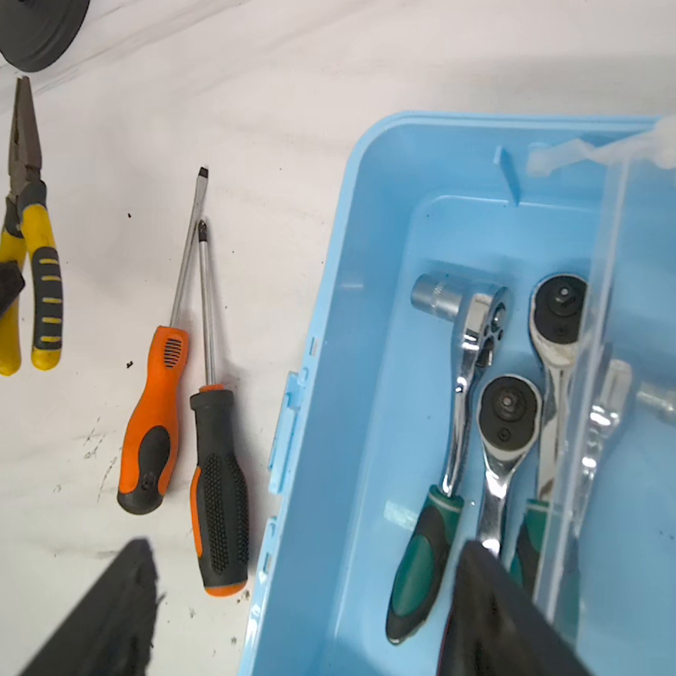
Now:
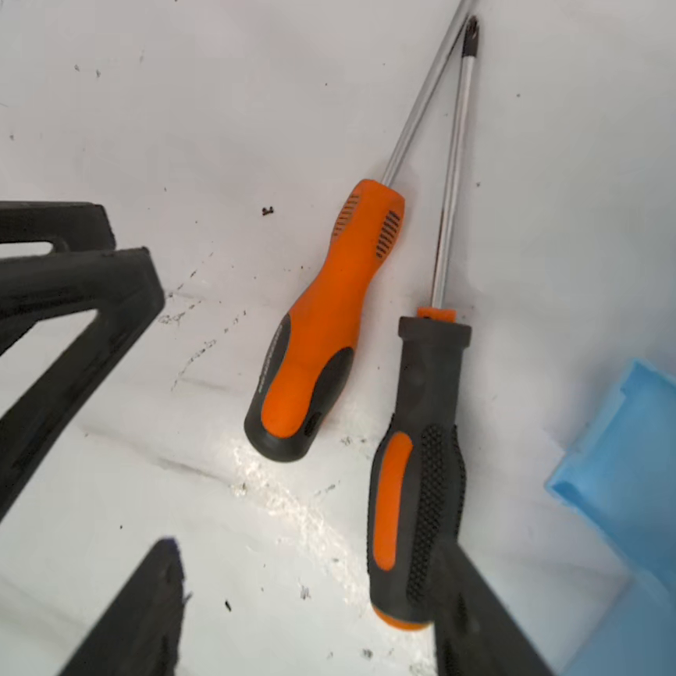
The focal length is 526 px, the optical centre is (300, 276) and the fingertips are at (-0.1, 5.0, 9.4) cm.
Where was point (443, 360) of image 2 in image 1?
[212, 414]
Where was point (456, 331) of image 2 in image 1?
[222, 394]
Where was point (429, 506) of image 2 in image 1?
[213, 502]
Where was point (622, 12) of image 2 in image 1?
[267, 193]
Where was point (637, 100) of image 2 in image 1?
[284, 234]
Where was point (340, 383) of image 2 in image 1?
[167, 451]
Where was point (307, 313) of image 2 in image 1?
[138, 414]
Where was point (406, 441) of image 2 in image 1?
[199, 470]
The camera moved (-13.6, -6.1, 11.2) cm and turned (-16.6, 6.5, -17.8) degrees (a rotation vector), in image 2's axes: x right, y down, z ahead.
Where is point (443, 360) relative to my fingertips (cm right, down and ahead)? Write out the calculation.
Same point in image 1: (212, 414)
Lens distortion: small
Corrected for the turn = (212, 414) rotated by (16.6, -6.5, 17.8) degrees = (138, 220)
Parallax in x = 138 - 443 = -305 px
Pixels from centre = 138 - 300 = -162 px
Depth = (focal length * move right - pixels from centre * move ahead) / parallax = (526 * (-13.6) - (-162) * 11.2) / (-305) = (-7153.6 - (-1814.4)) / (-305) = -5339.2 / (-305) = 17.5 cm
Right of the camera ≈ 4.8 cm
Down from the camera ≈ 2.6 cm
From the fingertips = (right, down, depth) - fingertips = (4.8, 2.6, 17.5) - (-0.1, 5.0, 9.4) = (4.9, -2.4, 8.1) cm
Between the fingers? no
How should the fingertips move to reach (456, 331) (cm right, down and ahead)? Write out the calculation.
Same point in image 1: (222, 394)
Lens distortion: small
Corrected for the turn = (222, 394) rotated by (16.6, -6.5, 17.8) degrees = (153, 204)
Parallax in x = 153 - 456 = -303 px
Pixels from centre = 153 - 300 = -147 px
Depth = (focal length * move right - pixels from centre * move ahead) / parallax = (526 * (-13.6) - (-147) * 11.2) / (-303) = (-7153.6 - (-1646.4)) / (-303) = -5507.2 / (-303) = 18.2 cm
Right of the camera = (x - centre x) * depth / focal length = (456 - 300) * 18.2 / 526 = 5.4 cm
Down from the camera = (y - centre y) * depth / focal length = (331 - 276) * 18.2 / 526 = 1.9 cm
From the fingertips = (right, down, depth) - fingertips = (5.4, 1.9, 18.2) - (-0.1, 5.0, 9.4) = (5.5, -3.1, 8.8) cm
Between the fingers? no
